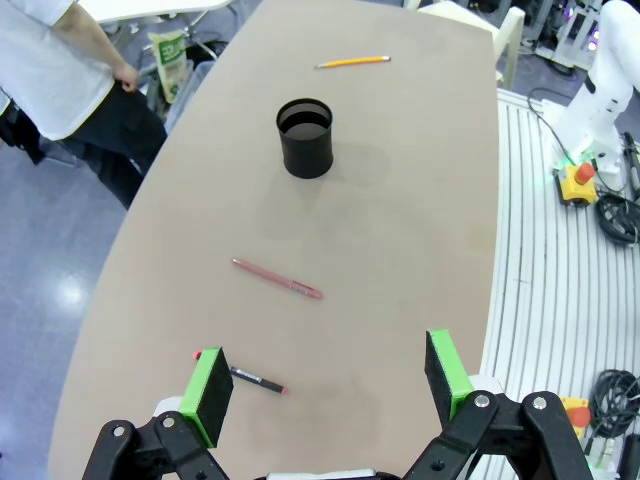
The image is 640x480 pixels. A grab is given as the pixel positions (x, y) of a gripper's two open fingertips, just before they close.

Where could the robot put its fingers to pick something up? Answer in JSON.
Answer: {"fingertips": [[277, 152], [336, 141]]}

